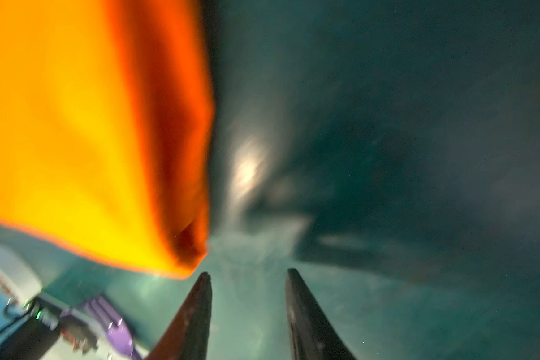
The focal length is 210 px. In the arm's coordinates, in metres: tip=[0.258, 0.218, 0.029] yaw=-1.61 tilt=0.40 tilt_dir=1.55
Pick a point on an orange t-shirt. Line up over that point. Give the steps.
Orange t-shirt: at (80, 106)
Where the gripper would land: (254, 254)
Error right in the image ≈ -0.059 m
Error up in the image ≈ 0.073 m
Image right, in the arm's axes = (cos(yaw), sin(yaw)) = (cos(-1.61), sin(-1.61)) = (-0.039, -0.999)
Image up, in the arm's axes = (-sin(yaw), cos(yaw)) = (0.999, -0.039)
Move = error right × image right + error up × image up = -0.059 × (-0.039, -0.999) + 0.073 × (0.999, -0.039) = (0.075, 0.056) m
Goal = tip + move = (0.258, 0.218) + (0.075, 0.056) = (0.333, 0.274) m
Length of the move = √(0.075² + 0.056²) = 0.094 m
Lined up before moving (within 0.02 m)? 0.094 ≥ 0.02, so no
